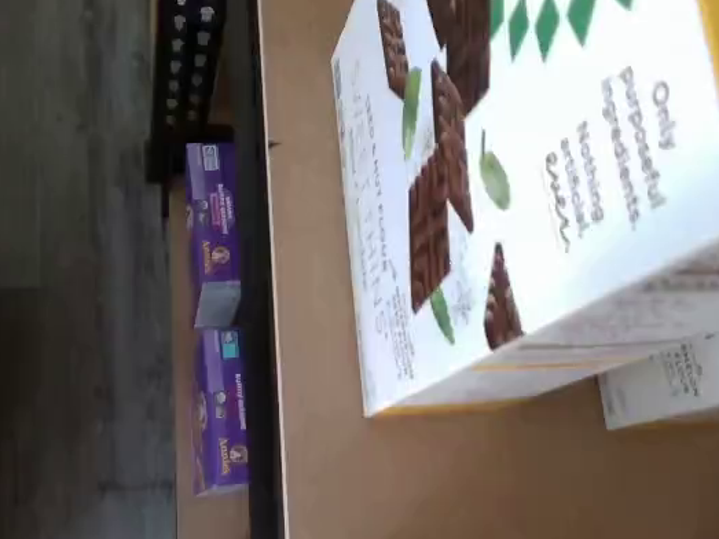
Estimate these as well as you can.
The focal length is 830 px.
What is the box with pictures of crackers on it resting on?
It is resting on a brown shelf surface.
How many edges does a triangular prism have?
Nine
If I'm looking through this camera, how far away is the spot located at (545, 180) (cm)?
16.1
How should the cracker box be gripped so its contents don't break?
Gently, without crushing its sides
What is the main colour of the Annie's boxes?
Purple
Tell me the distance from the viewpoint to the spot at (620, 81). In cm, please.
13.7
